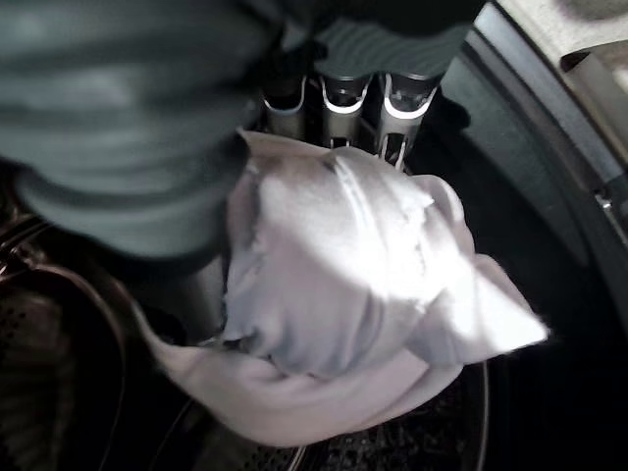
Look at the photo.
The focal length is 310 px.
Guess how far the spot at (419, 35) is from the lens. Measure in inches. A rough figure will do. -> Estimated at 3 in.
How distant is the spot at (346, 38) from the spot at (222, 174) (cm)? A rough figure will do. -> 4 cm or so.
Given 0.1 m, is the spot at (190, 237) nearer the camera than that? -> yes
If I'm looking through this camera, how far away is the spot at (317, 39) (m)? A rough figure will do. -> 0.07 m or so.
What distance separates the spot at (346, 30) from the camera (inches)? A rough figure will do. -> Looks like 3 in.
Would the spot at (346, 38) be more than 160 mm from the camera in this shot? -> no
